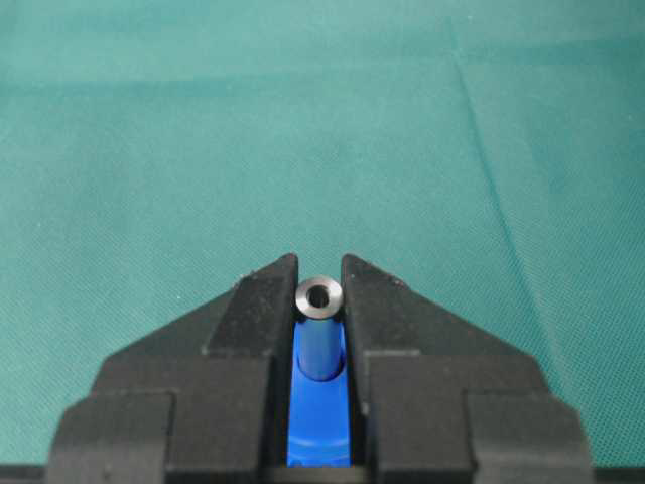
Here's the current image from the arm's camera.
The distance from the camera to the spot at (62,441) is 8 cm.
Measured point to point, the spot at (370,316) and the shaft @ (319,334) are 4 cm apart.
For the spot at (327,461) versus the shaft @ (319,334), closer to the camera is the shaft @ (319,334).
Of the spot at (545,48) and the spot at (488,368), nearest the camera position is the spot at (488,368).
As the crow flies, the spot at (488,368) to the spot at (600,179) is 21 cm.
